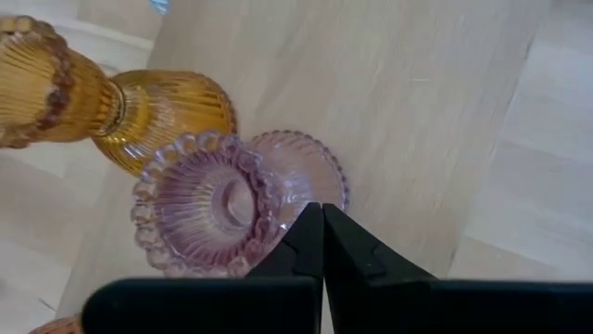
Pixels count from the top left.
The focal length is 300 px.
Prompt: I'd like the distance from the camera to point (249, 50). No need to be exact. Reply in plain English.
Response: About 7 in.

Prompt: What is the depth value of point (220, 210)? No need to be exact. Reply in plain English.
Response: 5 in or so.

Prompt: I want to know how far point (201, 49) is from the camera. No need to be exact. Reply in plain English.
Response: Maybe 7 in.

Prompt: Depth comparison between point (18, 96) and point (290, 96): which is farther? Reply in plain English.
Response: Looks like point (290, 96).

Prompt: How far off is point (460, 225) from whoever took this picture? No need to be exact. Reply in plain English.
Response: I'd say 6 in.

